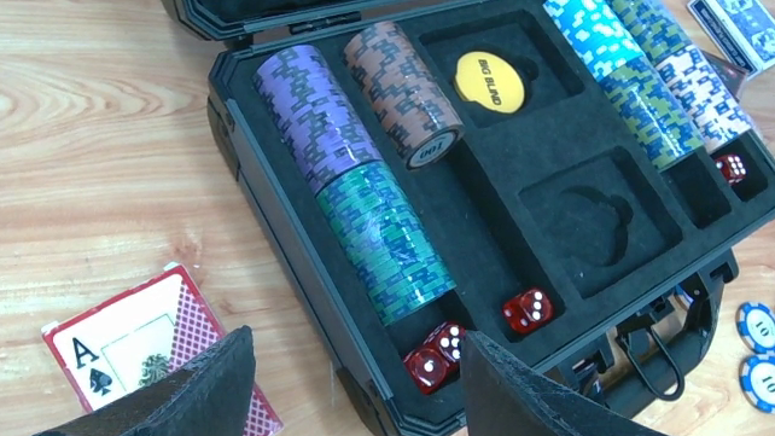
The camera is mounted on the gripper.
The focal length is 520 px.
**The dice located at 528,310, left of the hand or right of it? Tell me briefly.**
Right!

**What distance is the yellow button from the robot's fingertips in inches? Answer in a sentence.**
That's about 9.3 in.

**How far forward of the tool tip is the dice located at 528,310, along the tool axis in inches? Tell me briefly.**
Roughly 2.8 in ahead of the tips.

